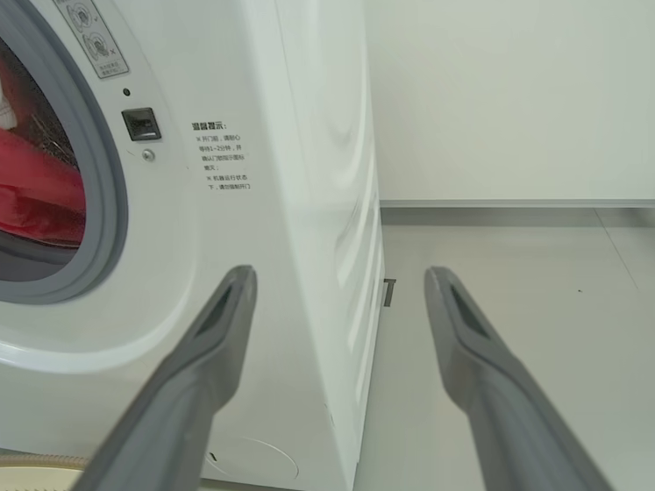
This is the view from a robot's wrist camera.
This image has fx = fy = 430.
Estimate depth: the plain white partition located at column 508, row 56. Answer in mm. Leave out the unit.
821
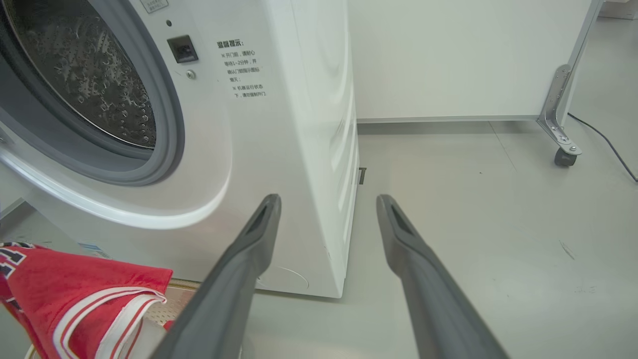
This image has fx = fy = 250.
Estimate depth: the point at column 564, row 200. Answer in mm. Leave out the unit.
621
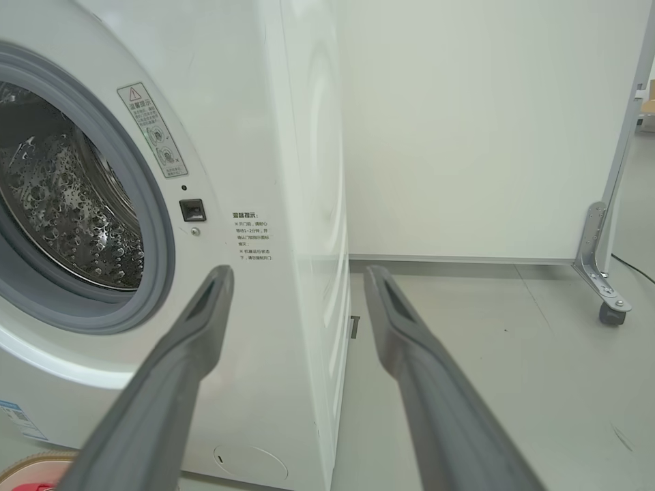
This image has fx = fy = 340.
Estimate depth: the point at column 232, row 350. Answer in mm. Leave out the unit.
362
